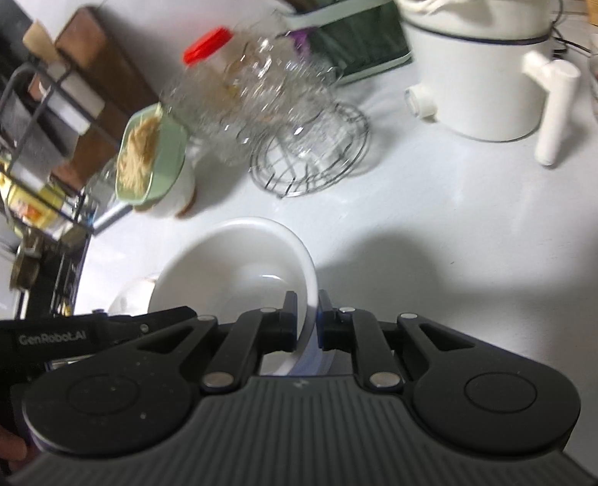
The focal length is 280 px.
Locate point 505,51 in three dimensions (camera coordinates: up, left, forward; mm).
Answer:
(153, -170, 144)

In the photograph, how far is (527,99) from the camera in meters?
0.181

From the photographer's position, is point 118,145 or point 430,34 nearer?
point 430,34

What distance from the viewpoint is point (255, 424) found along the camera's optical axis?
44mm

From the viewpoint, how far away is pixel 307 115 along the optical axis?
246 mm

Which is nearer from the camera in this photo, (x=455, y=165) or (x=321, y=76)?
(x=455, y=165)

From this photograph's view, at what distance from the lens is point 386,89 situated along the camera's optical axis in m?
0.351

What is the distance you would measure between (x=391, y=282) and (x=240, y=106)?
296mm

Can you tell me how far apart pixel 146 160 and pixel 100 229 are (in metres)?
0.382

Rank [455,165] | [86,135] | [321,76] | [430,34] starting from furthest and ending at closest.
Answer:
[86,135], [321,76], [455,165], [430,34]

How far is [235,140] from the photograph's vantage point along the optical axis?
0.380 metres

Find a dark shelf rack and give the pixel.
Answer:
(29, 128)

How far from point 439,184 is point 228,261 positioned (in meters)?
0.218

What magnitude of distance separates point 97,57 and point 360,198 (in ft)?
1.649

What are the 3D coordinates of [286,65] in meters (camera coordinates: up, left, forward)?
(0.219, 0.016, 0.301)

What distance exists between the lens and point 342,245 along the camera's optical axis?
28.0cm

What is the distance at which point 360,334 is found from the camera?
0.081 meters

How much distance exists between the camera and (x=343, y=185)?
311 millimetres
